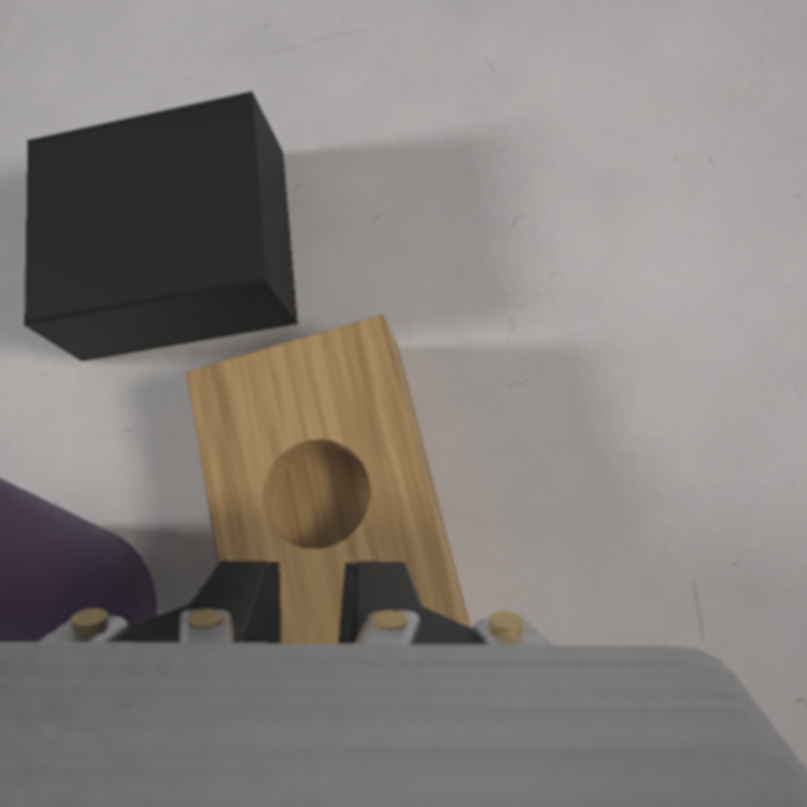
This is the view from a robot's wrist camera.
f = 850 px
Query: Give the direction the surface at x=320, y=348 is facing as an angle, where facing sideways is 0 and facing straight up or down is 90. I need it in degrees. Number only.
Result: 90
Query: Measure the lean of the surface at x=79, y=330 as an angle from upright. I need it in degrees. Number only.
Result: 0
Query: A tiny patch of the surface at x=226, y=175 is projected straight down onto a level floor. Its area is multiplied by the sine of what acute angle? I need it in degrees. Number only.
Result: 90
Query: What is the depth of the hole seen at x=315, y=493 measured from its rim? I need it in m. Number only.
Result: 0.010
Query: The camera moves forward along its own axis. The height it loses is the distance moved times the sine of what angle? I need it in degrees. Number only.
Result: 72
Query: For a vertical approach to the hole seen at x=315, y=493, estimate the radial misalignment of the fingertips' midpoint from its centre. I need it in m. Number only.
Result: 0.027
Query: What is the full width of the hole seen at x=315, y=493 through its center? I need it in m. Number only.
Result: 0.024
